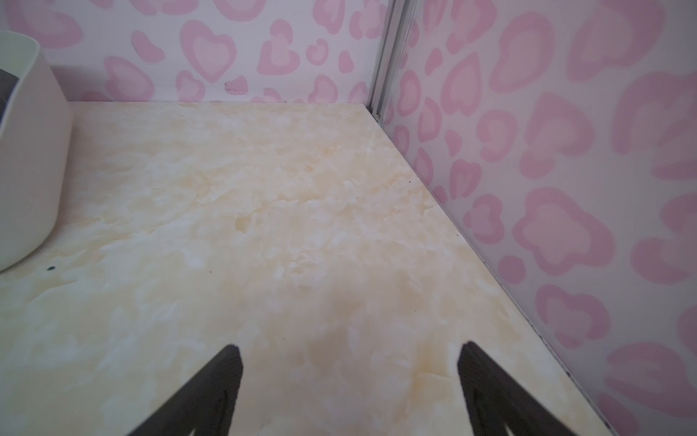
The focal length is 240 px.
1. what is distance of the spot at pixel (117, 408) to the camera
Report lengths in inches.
5.8 inches
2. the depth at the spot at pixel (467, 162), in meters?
0.359 meters
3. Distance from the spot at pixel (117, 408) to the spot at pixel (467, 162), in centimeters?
42.4 centimeters
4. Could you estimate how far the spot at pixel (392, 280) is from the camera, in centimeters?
24.0 centimeters
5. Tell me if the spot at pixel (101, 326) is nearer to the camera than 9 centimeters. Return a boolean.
false
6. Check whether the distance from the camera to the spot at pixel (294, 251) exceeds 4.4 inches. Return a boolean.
true
